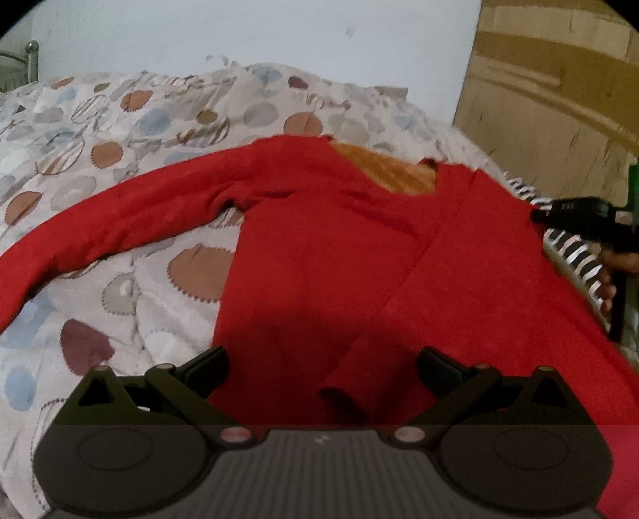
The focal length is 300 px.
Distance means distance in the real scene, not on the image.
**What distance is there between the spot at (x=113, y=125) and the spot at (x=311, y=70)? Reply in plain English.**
The spot at (x=113, y=125) and the spot at (x=311, y=70) are 1060 mm apart.

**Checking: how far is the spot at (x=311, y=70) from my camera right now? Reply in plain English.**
Along the camera's viewing axis, the spot at (x=311, y=70) is 1095 mm out.

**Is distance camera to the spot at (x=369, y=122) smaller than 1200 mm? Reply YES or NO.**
YES

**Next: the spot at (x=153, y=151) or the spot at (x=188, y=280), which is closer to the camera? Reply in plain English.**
Comparing how far the spot at (x=153, y=151) and the spot at (x=188, y=280) are from the camera, the nearer is the spot at (x=188, y=280).

